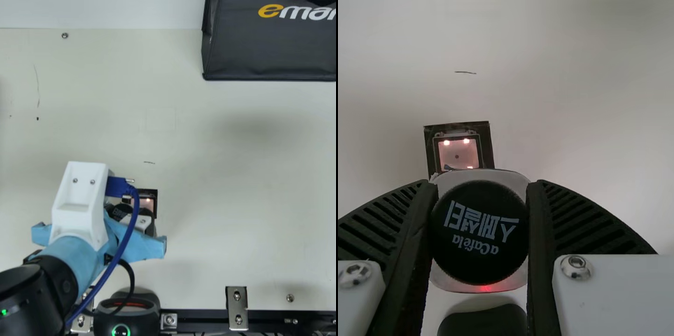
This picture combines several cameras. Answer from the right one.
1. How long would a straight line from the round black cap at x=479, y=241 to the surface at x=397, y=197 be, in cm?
3.7
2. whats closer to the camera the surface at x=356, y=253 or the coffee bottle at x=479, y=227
surface at x=356, y=253
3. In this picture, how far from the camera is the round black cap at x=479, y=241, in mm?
103
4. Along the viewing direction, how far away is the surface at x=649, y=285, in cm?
6.4
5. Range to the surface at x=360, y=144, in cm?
27.3
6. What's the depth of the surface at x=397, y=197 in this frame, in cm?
10.9
